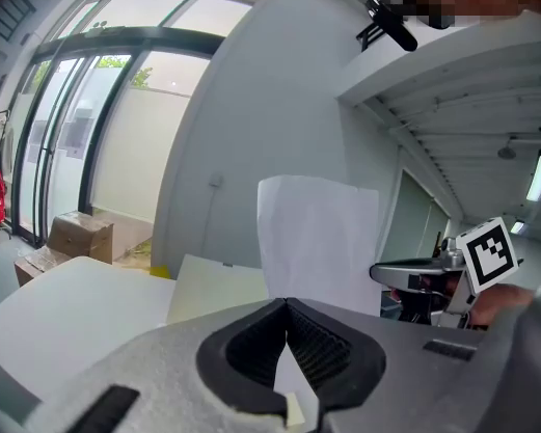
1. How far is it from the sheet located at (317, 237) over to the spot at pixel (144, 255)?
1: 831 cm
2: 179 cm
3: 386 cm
2: 179 cm
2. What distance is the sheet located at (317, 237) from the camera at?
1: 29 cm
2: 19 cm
2: 19 cm
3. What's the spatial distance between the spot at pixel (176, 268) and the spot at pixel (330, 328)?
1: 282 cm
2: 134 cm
2: 134 cm
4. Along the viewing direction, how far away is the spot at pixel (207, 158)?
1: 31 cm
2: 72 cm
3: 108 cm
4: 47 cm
3: 108 cm
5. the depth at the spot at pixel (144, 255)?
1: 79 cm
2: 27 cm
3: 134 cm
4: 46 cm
3: 134 cm
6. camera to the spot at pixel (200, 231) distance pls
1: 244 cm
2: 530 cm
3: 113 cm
3: 113 cm
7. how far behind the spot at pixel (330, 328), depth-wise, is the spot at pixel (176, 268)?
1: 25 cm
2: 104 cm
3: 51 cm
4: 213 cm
2: 104 cm
